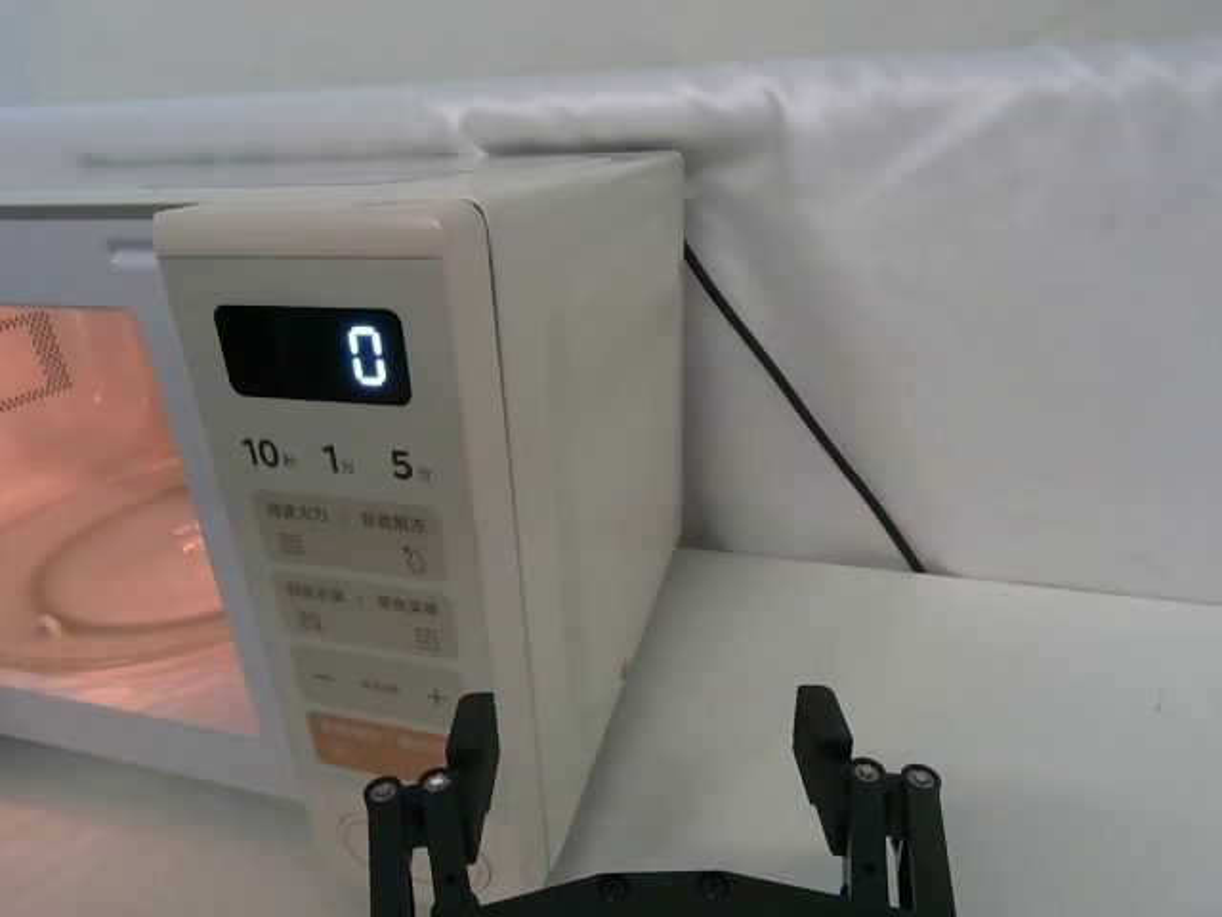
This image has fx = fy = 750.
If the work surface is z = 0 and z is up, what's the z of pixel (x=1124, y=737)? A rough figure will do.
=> 0 cm
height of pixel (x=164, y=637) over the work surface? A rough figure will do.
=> 5 cm
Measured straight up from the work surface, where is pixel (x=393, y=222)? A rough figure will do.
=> 25 cm
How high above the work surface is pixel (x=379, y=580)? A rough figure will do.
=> 15 cm
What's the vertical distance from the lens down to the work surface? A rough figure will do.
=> 27 cm
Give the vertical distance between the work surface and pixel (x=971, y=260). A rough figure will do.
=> 20 cm
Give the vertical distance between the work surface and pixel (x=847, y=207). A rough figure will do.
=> 23 cm
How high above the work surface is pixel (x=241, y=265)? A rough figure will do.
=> 24 cm
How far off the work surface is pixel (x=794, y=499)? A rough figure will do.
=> 4 cm
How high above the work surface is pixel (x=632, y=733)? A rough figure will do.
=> 0 cm
